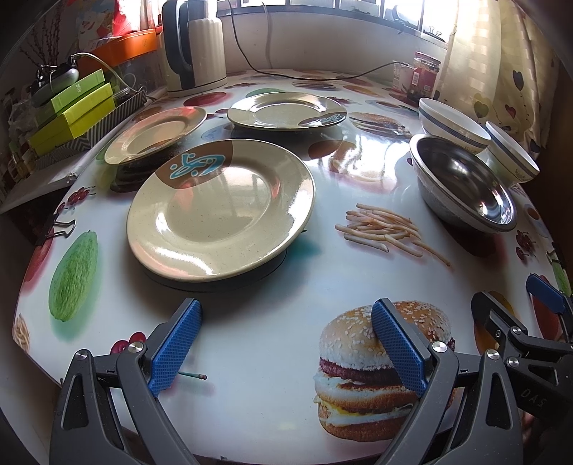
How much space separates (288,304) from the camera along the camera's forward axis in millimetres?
121

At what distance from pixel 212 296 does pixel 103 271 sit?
0.329 ft

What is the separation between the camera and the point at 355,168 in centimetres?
19.5

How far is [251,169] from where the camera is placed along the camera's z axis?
18.5 centimetres

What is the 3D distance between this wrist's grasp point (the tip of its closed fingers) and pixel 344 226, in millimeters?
66

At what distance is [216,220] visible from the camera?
15.2 centimetres

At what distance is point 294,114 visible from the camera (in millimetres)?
249

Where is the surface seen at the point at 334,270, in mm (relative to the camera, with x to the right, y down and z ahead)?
(31, 19, 133)

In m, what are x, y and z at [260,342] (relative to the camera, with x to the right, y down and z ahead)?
(-0.013, 0.054, 0.108)

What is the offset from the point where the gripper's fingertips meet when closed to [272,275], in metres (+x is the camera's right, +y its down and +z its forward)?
(-0.007, -0.013, 0.001)

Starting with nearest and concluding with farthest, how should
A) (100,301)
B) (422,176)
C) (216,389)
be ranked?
(216,389)
(100,301)
(422,176)

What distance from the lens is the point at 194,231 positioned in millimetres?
146

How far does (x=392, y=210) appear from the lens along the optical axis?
0.164 m

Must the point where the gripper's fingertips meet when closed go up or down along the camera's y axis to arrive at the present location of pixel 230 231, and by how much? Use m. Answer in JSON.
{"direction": "up", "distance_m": 0.040}

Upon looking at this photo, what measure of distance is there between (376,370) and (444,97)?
2.461 ft

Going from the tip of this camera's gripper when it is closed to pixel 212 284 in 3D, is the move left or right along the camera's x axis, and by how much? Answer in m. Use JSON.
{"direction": "left", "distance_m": 0.044}

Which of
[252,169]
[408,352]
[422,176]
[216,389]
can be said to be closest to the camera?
[408,352]

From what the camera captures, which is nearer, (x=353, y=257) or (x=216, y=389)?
(x=216, y=389)

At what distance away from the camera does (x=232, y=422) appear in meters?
0.080

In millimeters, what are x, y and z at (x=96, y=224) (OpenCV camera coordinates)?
(-186, -15, 157)

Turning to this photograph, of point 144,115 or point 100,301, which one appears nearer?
point 100,301

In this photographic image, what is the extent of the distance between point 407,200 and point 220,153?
0.584 ft

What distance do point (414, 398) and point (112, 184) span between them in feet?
1.083

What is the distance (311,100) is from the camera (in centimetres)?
27.1

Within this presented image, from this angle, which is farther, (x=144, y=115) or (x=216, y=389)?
(x=144, y=115)

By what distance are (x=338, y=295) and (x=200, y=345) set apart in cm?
8.4

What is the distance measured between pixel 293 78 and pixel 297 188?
431mm
